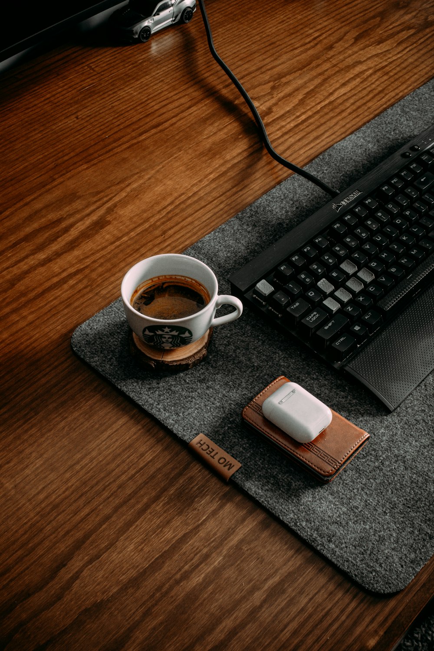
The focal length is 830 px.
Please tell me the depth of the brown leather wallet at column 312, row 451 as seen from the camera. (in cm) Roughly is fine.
63 centimetres.
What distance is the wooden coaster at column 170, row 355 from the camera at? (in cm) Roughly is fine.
69 centimetres.
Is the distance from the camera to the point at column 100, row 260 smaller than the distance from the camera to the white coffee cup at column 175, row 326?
Nope.
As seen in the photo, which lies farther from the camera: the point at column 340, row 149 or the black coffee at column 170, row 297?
The point at column 340, row 149.
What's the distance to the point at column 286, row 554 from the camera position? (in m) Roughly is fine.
0.61 metres.
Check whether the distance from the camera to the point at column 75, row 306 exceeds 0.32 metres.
Yep.
